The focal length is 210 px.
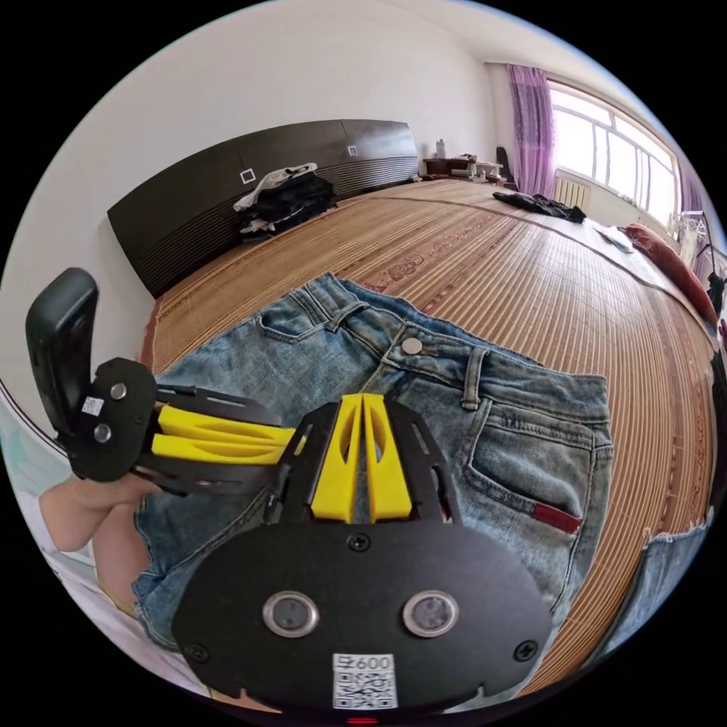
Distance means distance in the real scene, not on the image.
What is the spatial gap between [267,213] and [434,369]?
139.1 cm

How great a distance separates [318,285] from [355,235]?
16.53 inches

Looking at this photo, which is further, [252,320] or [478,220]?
[478,220]

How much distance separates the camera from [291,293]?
493 mm

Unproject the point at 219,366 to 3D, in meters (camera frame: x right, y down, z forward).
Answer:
(-0.294, -0.014, 0.397)

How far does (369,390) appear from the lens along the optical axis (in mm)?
297

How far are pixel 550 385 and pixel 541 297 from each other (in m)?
0.273

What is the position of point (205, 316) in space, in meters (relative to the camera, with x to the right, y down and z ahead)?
(-0.516, -0.188, 0.597)

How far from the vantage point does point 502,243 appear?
1.798 ft

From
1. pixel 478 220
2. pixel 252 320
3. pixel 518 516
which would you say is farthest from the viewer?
pixel 478 220

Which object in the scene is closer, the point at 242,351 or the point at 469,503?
the point at 469,503

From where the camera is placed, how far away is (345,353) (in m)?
0.347

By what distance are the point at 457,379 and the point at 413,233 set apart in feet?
2.100

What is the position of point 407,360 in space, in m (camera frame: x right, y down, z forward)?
(0.072, -0.018, 0.309)

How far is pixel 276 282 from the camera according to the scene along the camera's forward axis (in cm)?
60.8

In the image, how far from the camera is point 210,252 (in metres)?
1.437

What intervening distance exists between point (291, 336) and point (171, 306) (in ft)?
3.264

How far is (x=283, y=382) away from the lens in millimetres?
340

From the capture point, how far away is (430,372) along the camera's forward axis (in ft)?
0.955

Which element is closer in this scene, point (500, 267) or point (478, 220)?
point (500, 267)

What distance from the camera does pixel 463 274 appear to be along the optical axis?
1.499ft

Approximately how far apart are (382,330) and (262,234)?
1375mm

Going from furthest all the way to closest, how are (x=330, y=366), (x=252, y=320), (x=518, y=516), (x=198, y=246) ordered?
(x=198, y=246)
(x=252, y=320)
(x=330, y=366)
(x=518, y=516)
